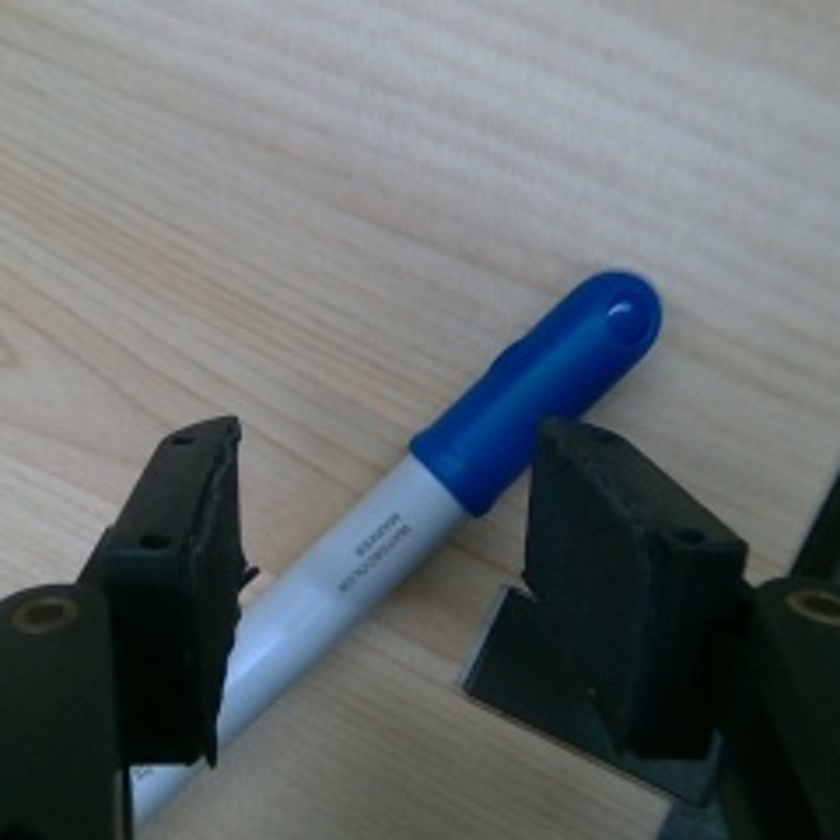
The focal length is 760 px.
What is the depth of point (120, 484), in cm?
14.1
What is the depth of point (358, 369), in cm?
13.9
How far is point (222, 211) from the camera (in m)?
0.142
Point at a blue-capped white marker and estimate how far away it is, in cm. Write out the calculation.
Pixel: (488, 449)
Opposite edges: (394, 473), (450, 531)
Span in the image = sqrt((450 - 394)^2 + (531 - 473)^2) = 81 px
Actual span ≈ 1.4 cm
Depth = focal length * actual span / span in the image = 760 * 1.4 / 81 = 13.1 cm
